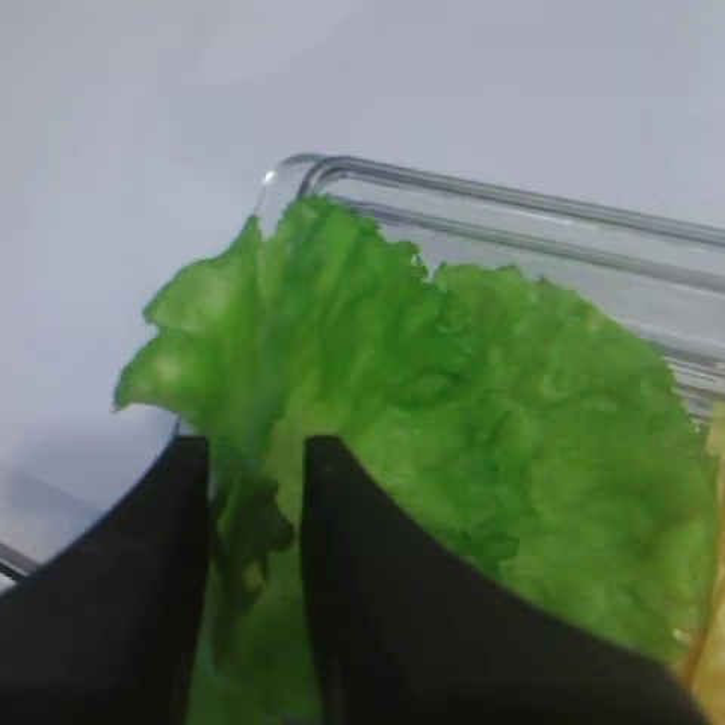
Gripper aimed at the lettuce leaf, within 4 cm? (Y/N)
N
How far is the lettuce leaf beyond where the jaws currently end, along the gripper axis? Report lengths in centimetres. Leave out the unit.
5.1
